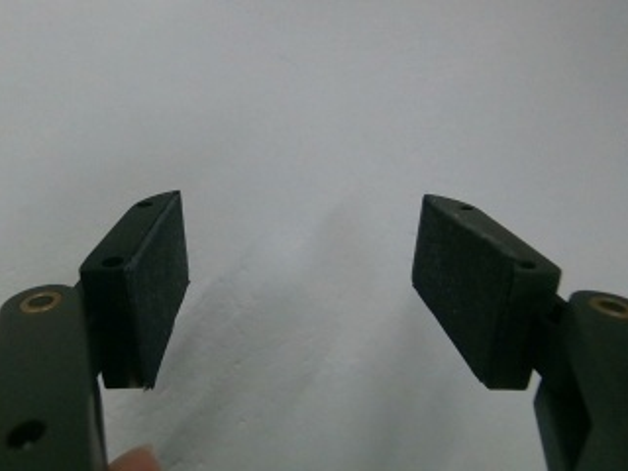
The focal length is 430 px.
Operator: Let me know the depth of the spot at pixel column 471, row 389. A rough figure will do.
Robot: about 12 centimeters
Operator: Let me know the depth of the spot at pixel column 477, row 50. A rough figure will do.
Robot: about 19 centimeters
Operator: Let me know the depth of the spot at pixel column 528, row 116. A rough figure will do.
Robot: about 18 centimeters
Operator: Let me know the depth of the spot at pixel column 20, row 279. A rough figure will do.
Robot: about 12 centimeters
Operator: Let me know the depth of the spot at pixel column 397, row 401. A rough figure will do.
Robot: about 12 centimeters
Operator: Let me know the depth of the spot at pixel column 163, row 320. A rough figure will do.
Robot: about 8 centimeters
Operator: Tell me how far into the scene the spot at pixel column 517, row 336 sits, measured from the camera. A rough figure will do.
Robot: about 8 centimeters
